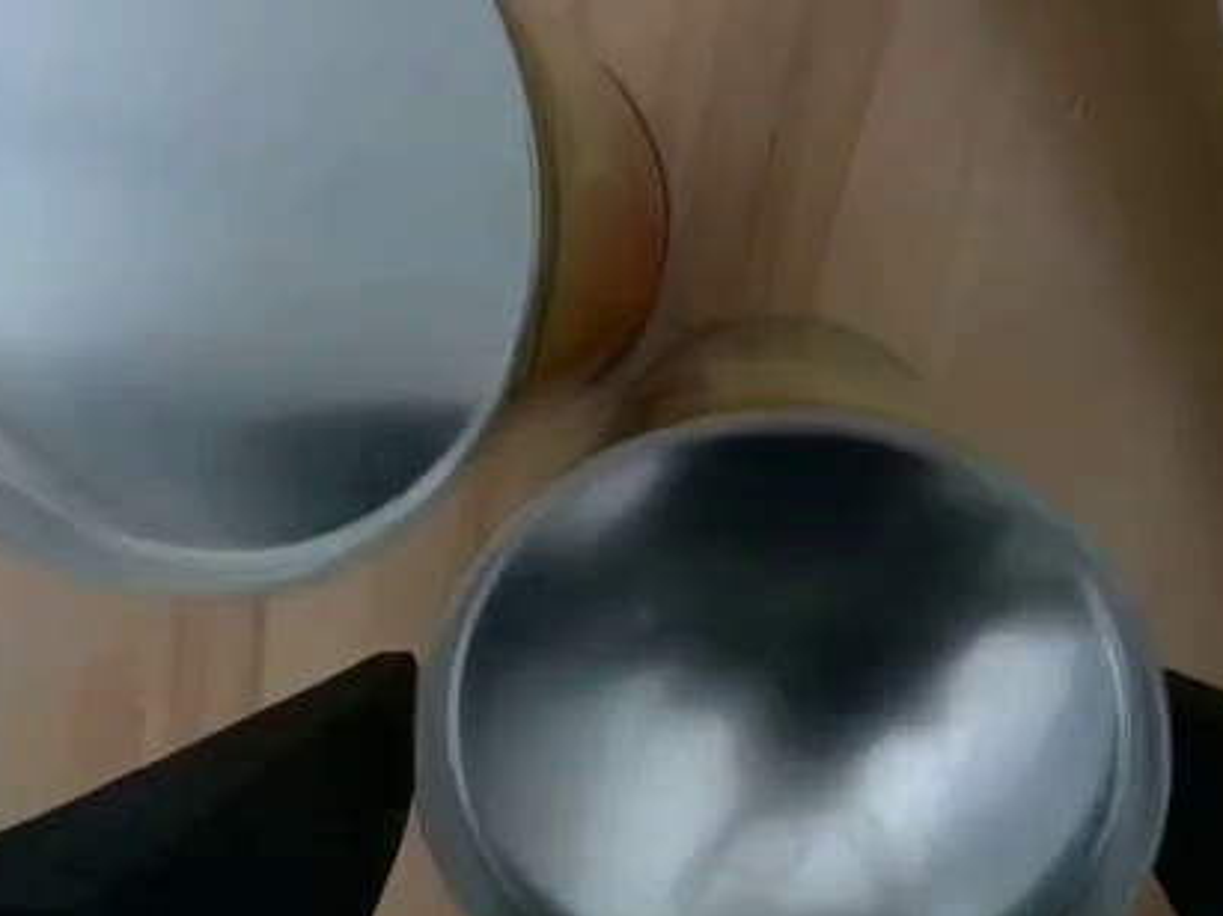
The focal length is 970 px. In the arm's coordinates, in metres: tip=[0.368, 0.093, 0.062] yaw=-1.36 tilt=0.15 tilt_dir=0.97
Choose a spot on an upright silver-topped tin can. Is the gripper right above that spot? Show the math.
Upright silver-topped tin can: pixel (790, 730)
Spot straight below the gripper: (788, 712)
Gap right in the picture ≈ 0.000 m
Gap up in the picture ≈ 0.008 m
Picture right, in the arm's axes = (cos(yaw), sin(yaw)) = (cos(-1.36), sin(-1.36)) = (0.209, -0.978)
Picture up, in the arm's axes = (-sin(yaw), cos(yaw)) = (0.978, 0.209)
Move = gap right × picture right + gap up × picture up = 0.000 × (0.209, -0.978) + 0.008 × (0.978, 0.209) = (0.008, 0.002) m
Target = tip + move = (0.368, 0.093) + (0.008, 0.002) = (0.376, 0.095) m
Length of the move = √(0.008² + 0.002²) = 0.008 m
Lined up (within 0.02 m)? 0.008 < 0.02, so yes
